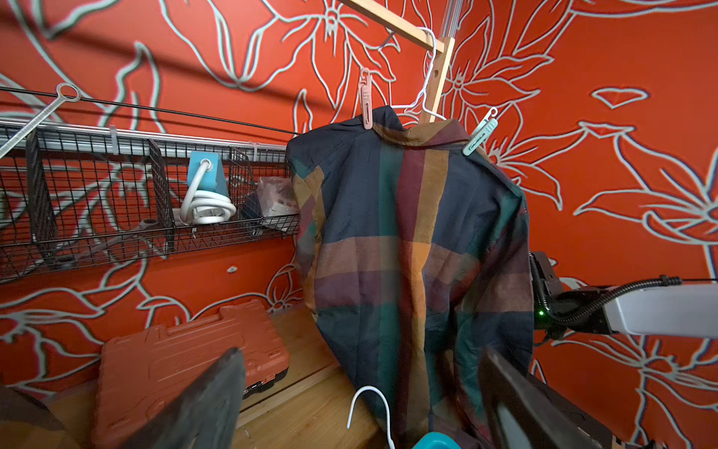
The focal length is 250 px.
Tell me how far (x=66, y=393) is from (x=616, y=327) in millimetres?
841

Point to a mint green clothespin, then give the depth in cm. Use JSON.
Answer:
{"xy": [479, 135], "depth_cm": 36.8}

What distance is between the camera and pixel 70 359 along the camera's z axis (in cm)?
42.2

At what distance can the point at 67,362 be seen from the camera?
0.420 metres

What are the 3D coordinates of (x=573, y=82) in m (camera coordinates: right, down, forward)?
(0.486, -0.292, 0.580)

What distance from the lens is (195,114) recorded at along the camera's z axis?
42.1 centimetres

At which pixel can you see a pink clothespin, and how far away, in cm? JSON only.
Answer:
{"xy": [365, 101], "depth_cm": 34.2}

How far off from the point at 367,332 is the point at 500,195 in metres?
0.291

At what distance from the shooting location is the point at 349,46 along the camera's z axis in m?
0.569

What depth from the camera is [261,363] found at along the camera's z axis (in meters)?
0.456

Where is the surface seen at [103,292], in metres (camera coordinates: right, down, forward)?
(-0.440, 0.119, 0.425)

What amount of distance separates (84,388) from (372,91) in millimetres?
797

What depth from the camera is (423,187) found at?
37.2 centimetres

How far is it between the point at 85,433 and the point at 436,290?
0.564 m

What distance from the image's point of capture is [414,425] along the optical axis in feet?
1.259

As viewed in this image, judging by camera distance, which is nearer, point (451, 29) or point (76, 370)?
point (76, 370)

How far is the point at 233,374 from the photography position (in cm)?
8.9

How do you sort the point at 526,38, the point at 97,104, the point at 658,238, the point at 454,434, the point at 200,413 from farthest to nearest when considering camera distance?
the point at 526,38 > the point at 658,238 > the point at 454,434 > the point at 97,104 > the point at 200,413

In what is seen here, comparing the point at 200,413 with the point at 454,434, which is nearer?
the point at 200,413
